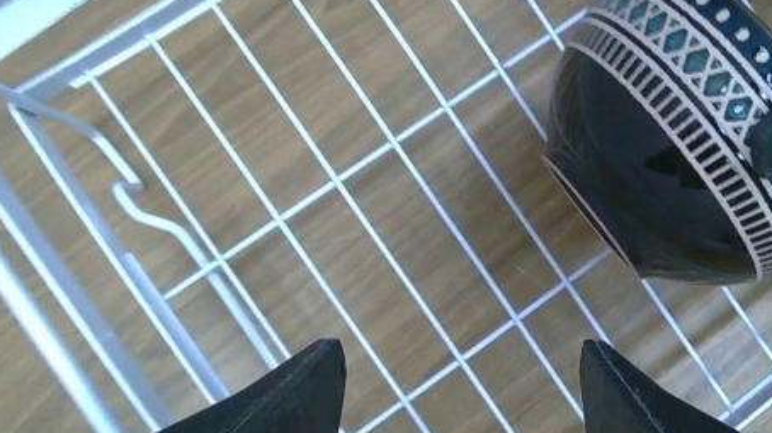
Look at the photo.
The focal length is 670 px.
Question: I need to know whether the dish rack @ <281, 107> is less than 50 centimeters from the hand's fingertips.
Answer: yep

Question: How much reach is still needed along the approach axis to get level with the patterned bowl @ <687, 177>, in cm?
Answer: about 4.9 centimeters

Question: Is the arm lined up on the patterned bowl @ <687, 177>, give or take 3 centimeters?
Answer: nope

